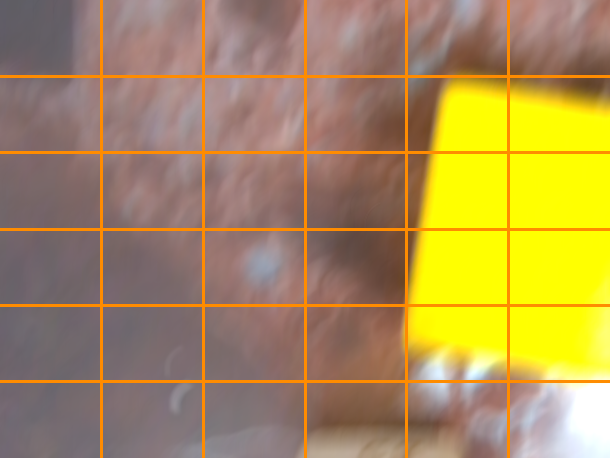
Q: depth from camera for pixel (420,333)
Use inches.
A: 2.4
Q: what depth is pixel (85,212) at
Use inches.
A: 3.3
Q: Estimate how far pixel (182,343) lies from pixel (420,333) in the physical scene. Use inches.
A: 1.6
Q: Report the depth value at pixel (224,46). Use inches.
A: 2.9
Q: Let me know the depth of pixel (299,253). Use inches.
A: 3.1
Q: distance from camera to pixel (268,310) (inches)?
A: 3.2
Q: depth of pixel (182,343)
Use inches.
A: 3.4
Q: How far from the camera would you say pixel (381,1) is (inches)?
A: 2.6
